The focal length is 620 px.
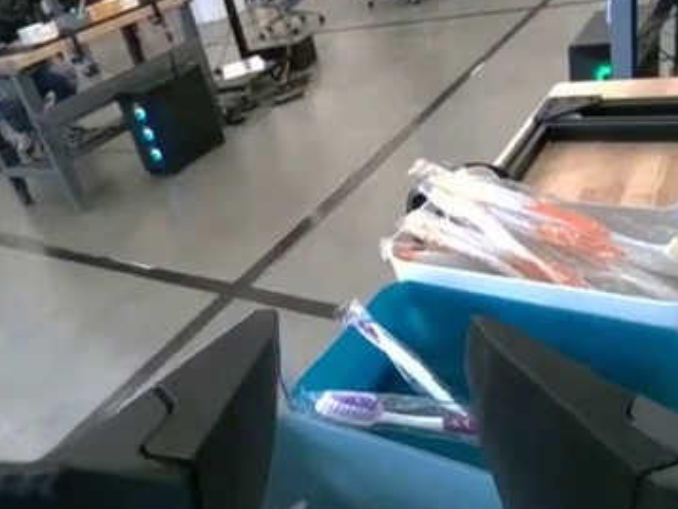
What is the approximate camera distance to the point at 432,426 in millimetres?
311

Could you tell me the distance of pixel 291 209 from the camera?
2745mm

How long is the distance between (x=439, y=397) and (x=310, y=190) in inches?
101.33

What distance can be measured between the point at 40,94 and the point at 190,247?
58.45 inches

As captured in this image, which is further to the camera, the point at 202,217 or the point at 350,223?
the point at 202,217

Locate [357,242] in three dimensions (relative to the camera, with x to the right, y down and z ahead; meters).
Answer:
(0.070, -0.048, 2.354)

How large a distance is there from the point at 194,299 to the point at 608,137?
186.6cm

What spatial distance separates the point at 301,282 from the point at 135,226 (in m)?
1.18

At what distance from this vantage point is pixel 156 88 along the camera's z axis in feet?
10.97

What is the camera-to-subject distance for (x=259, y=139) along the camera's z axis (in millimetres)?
3644

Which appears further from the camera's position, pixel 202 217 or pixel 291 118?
pixel 291 118

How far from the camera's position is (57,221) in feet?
10.83

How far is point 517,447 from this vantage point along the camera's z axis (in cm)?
8.5

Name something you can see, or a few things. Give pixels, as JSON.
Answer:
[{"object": "blue bin", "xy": [449, 371]}]

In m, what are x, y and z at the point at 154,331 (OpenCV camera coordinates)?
(-0.655, 0.273, 2.170)

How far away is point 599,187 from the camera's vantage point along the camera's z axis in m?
0.57

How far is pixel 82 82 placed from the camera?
12.155ft

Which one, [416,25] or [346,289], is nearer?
[346,289]
